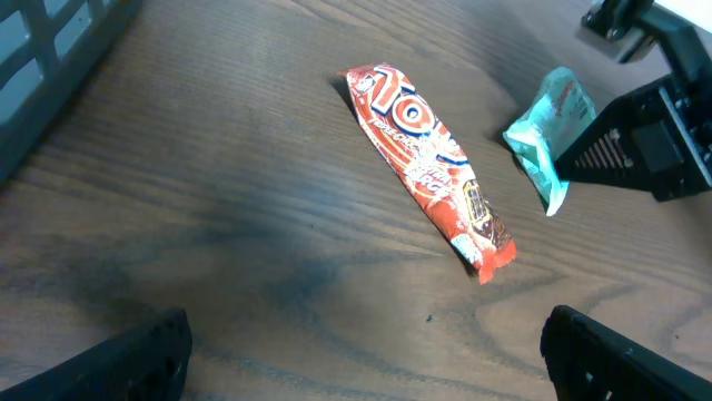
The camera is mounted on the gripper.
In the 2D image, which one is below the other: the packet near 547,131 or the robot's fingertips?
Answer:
the robot's fingertips
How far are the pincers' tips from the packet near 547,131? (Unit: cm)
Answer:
roughly 26 cm
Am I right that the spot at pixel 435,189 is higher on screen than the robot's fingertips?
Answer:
yes
